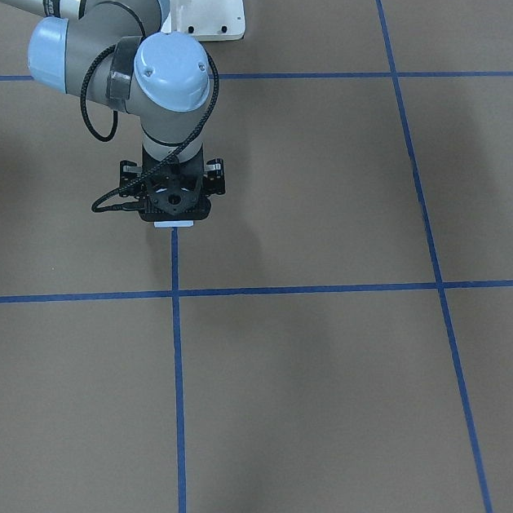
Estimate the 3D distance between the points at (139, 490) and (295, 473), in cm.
20.3
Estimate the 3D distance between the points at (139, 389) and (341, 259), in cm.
35.8
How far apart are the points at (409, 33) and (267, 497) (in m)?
0.846
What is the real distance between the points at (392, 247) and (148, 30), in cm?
49.2
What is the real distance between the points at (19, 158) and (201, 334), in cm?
41.2
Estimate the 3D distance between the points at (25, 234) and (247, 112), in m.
0.419
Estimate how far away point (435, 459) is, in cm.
74.7
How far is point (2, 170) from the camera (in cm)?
90.2
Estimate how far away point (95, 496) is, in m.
0.720
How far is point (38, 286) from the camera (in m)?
0.828
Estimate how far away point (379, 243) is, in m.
0.882
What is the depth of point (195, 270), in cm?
84.6
